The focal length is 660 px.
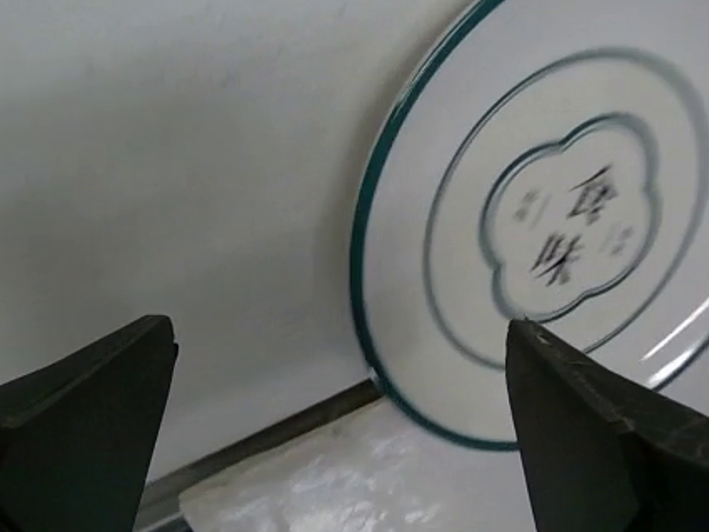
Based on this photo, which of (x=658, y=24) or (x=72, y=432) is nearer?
(x=72, y=432)

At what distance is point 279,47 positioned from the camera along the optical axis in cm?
16.7

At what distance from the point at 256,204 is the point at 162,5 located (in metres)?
0.057

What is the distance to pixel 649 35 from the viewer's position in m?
0.204

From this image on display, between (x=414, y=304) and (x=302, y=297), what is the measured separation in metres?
0.041

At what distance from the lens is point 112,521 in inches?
4.57

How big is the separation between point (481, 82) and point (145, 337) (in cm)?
11.9

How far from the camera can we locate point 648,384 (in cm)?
29.7

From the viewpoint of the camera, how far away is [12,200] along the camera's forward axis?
0.160 metres

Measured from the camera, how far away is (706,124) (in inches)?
9.25

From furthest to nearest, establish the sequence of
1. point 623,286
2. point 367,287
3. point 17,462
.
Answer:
point 623,286 → point 367,287 → point 17,462

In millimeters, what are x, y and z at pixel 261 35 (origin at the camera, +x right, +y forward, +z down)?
(-23, 164, -58)

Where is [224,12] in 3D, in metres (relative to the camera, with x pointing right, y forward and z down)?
(-0.031, 0.158, -0.061)

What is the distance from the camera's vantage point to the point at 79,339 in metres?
0.185

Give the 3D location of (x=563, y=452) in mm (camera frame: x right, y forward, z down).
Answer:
(34, 107, 31)

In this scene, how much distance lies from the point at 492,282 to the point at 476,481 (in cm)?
10.5

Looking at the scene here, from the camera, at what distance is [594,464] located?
3.67 inches

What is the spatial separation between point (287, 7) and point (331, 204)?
5.7 cm

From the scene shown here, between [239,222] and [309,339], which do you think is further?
[309,339]

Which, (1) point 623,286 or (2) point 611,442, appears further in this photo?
(1) point 623,286

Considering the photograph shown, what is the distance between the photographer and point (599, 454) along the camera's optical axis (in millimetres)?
91

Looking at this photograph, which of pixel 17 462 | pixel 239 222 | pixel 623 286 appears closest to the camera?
pixel 17 462

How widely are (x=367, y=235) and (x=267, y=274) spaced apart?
3.3cm
